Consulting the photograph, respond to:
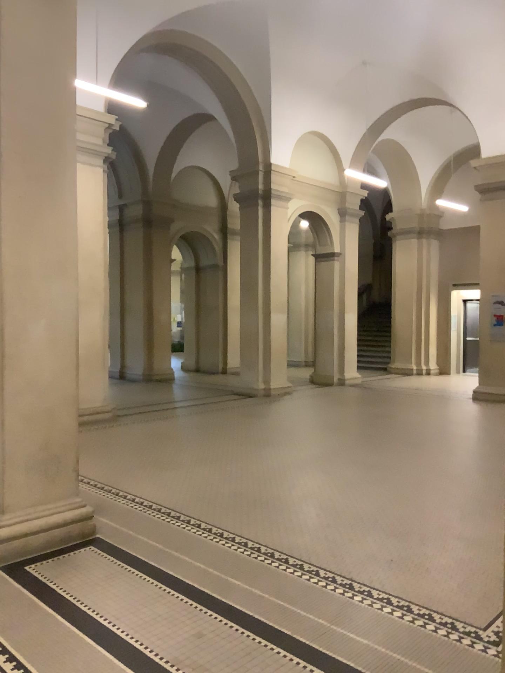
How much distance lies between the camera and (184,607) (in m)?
3.03

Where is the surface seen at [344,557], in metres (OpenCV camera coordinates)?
(0.61, 1.50, 3.68)

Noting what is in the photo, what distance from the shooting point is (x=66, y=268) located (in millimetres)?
3949

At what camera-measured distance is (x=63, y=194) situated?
155 inches

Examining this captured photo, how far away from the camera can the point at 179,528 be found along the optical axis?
13.7 feet

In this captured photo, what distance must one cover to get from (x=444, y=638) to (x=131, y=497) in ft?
9.21

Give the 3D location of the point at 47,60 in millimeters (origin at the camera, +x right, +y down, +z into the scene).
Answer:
(-1399, -1843, 3855)

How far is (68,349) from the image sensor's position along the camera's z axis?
3984mm

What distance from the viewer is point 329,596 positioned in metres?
3.14

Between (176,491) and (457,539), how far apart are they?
2.30 m

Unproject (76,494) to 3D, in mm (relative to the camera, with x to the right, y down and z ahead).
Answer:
(-1300, 1226, 4172)

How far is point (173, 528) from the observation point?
13.7 ft

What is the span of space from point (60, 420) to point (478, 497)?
3.48 meters

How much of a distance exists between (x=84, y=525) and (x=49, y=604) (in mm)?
929

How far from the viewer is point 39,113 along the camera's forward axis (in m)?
3.82

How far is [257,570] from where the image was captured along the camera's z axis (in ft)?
11.4

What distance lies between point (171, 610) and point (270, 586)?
1.98 feet
